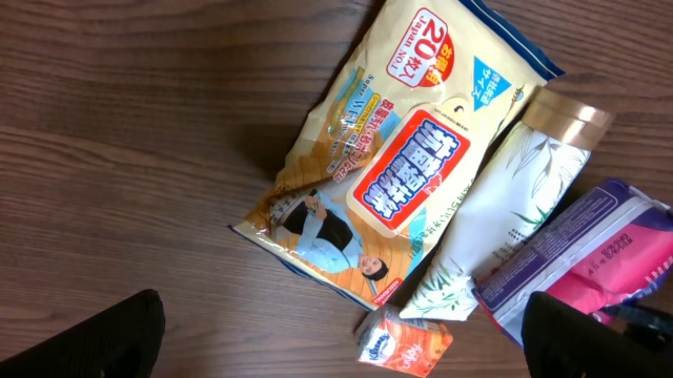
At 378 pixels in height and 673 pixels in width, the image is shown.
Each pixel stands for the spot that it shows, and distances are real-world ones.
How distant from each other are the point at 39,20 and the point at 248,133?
13.8cm

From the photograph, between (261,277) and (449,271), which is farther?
(261,277)

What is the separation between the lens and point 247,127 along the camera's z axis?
24.0 centimetres

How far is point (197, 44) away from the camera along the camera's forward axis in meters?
0.217

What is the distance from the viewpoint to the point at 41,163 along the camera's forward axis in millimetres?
239

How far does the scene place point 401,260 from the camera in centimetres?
24.2

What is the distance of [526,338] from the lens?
0.308 ft

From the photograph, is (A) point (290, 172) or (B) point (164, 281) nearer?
(A) point (290, 172)

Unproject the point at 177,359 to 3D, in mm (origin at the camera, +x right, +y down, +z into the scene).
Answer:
(-154, 162, 323)

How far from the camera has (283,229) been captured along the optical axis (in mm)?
212

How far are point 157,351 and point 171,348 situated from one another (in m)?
0.267

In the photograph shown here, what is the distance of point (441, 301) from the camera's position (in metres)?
0.275

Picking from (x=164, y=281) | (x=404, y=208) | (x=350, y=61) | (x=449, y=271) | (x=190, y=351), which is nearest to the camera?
(x=350, y=61)

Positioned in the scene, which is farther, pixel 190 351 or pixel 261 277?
pixel 190 351

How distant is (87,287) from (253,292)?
0.450 ft

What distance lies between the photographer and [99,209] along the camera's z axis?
0.841 ft

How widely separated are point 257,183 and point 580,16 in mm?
252

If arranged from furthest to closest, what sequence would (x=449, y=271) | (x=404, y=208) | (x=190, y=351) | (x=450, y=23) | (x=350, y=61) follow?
1. (x=190, y=351)
2. (x=449, y=271)
3. (x=404, y=208)
4. (x=350, y=61)
5. (x=450, y=23)

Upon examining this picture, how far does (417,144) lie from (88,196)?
0.241 meters

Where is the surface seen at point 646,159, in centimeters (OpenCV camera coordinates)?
(25.0, -2.5, 27.4)

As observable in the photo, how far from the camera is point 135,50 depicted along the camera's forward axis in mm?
215

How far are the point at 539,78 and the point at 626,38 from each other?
0.076 metres

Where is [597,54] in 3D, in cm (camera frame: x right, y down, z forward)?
(18.2, -9.6, 23.7)
